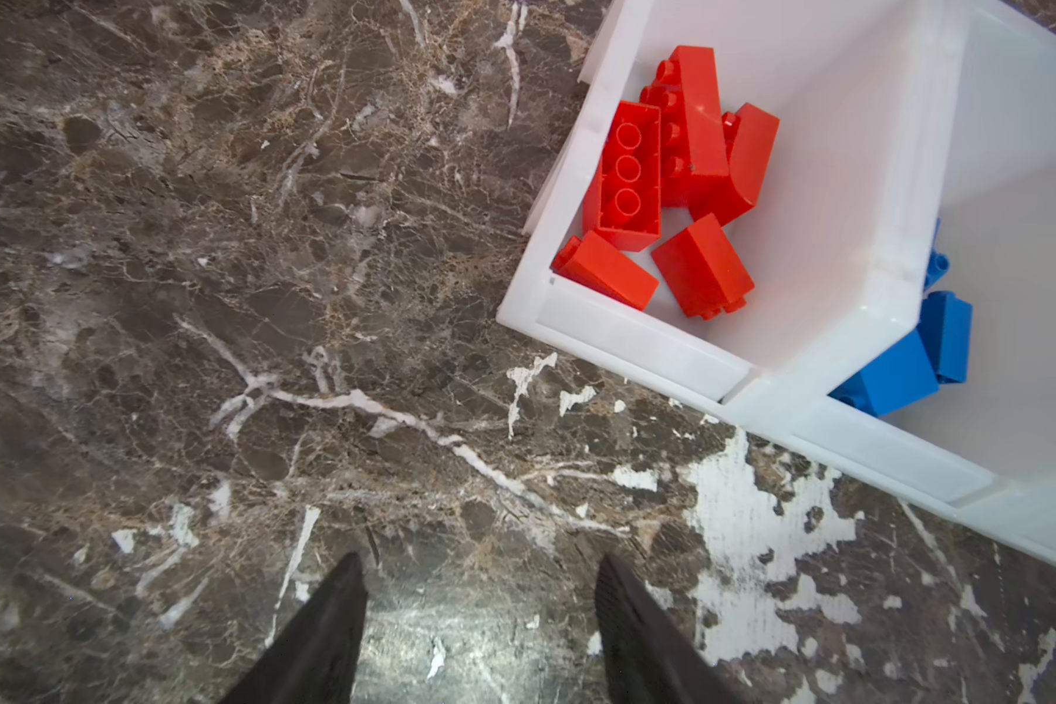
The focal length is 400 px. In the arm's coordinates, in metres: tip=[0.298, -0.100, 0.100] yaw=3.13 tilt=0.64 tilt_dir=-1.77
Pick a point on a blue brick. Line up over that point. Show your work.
Blue brick: at (948, 313)
Where the gripper would land: (446, 501)
Error right in the image: about 0.240 m
Error up in the image: about 0.082 m
Image right, in the arm's axes = (cos(yaw), sin(yaw)) = (cos(3.13), sin(3.13)) = (-1.000, 0.012)
Image up, in the arm's axes = (-sin(yaw), cos(yaw)) = (-0.012, -1.000)
Move = error right * image right + error up * image up = 0.240 * (-1.000, 0.012) + 0.082 * (-0.012, -1.000) = (-0.241, -0.079) m
Goal = tip + move = (0.298, -0.100) + (-0.241, -0.079) = (0.057, -0.179) m
Length of the move = sqrt((-0.241)^2 + (-0.079)^2) = 0.254 m
Lined up already (within 0.02 m)? 0.254 >= 0.02, so no
